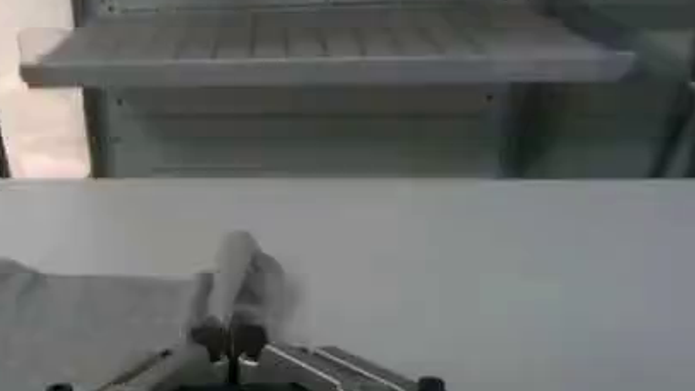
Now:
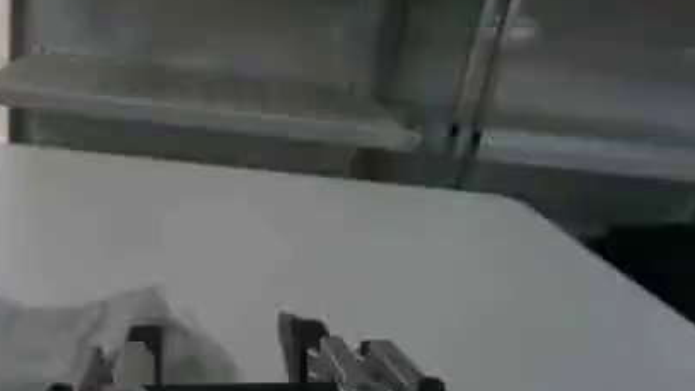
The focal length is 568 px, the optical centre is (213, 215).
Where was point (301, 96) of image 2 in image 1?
[442, 21]
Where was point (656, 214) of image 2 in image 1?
out of view
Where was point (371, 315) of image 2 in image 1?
out of view
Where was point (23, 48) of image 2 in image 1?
[88, 11]
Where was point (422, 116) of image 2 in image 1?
[621, 25]
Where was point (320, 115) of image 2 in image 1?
[478, 45]
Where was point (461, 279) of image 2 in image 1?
out of view
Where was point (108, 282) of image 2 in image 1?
out of view
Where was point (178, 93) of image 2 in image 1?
[281, 40]
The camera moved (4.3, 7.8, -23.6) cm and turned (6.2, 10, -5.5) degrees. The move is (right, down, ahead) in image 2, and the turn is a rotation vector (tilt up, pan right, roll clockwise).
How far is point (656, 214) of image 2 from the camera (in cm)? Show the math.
In image 1: out of view, so can't triangulate
Depth ≈ 152.4 cm
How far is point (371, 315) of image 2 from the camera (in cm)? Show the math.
In image 1: out of view, so can't triangulate
Depth ≈ 35.7 cm
